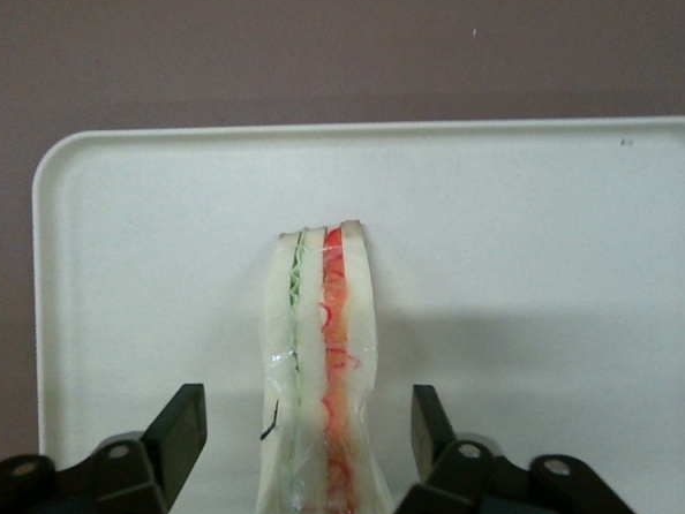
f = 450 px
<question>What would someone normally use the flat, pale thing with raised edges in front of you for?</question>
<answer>Carrying or holding items</answer>
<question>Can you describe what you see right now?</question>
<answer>I see a sandwich in clear wrapping on a white tray against a brownish surface, with my two black gripper fingers on either side of its lower part.</answer>
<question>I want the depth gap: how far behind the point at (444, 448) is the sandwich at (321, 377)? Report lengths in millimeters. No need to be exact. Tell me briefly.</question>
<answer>84 mm.</answer>
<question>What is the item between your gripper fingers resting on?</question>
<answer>The wrapped sandwich is resting on a white tray.</answer>
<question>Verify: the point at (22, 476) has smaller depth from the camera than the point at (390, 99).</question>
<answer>Yes</answer>
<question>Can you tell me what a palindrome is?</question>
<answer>A palindrome is a word or phrase that reads the same forwards and backwards, like "level".</answer>
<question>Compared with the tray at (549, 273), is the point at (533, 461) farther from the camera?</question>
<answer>No</answer>
